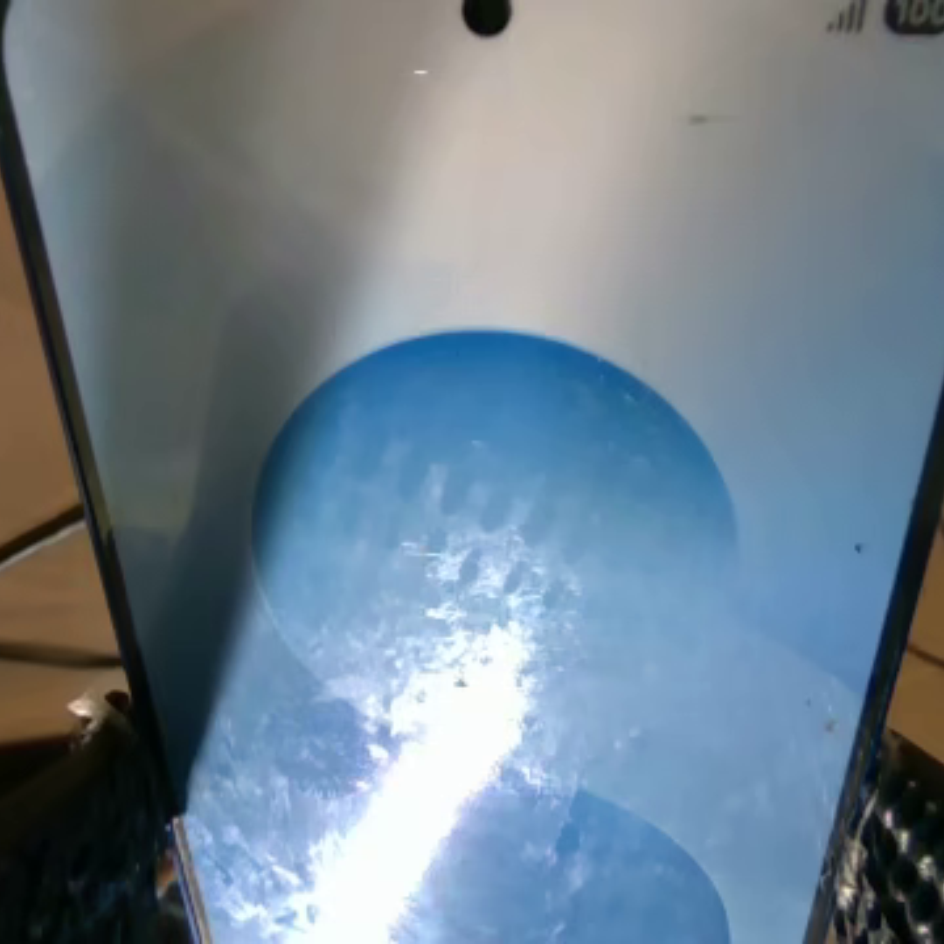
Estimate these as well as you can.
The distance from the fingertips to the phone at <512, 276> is 0.056 meters.
